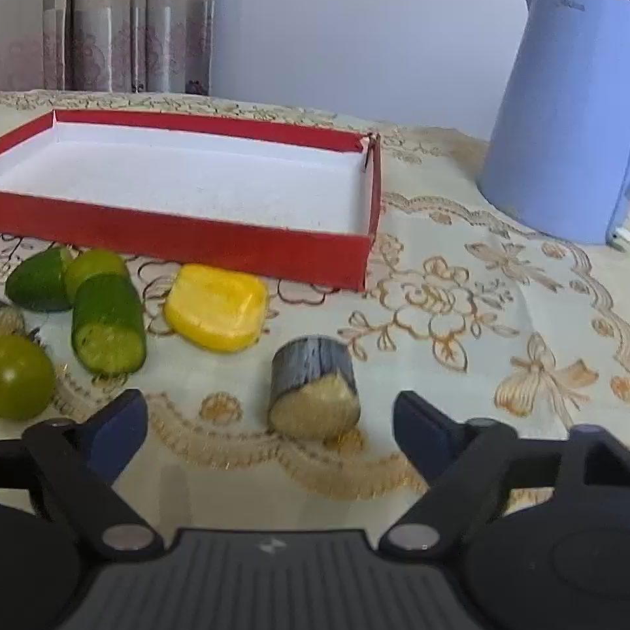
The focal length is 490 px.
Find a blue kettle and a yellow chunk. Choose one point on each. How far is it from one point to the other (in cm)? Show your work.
Blue kettle: pixel (563, 166), depth ≈ 34.8 cm
Yellow chunk: pixel (218, 308), depth ≈ 22.3 cm
Difference across the image ≈ 29.1 cm
Depth difference = 34.8 − 22.3 = 12.5 cm
Distance = √(difference across the image² + depth difference²) = √(29.1² + 12.5²) = 31.7 cm
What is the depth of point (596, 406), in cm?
20.5
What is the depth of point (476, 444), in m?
0.083
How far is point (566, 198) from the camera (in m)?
0.357
